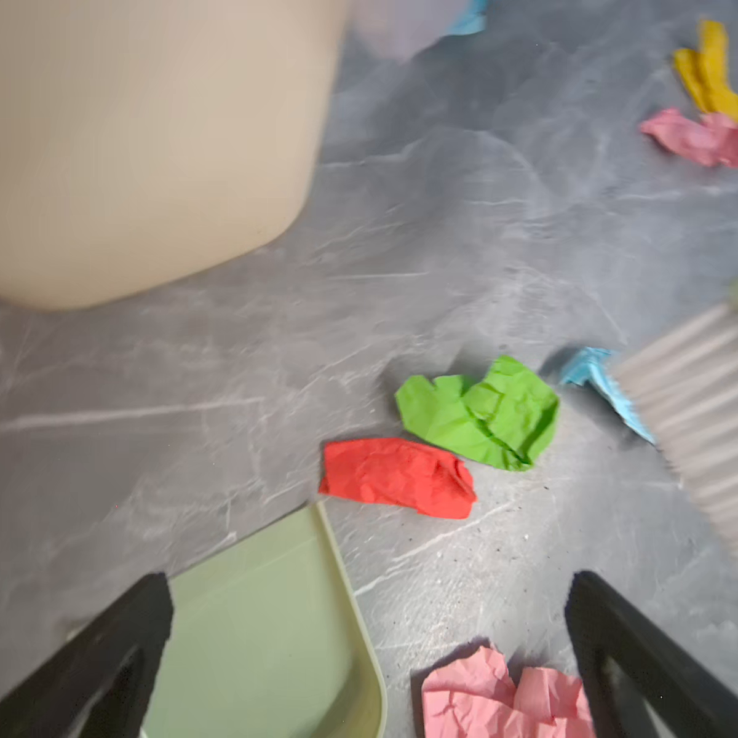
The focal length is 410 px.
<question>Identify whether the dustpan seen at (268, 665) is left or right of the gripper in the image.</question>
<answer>Left, judging by the image.</answer>
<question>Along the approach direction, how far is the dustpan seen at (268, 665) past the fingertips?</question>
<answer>It's 67 mm.</answer>
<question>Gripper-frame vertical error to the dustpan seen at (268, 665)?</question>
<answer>Go 144 mm down.</answer>
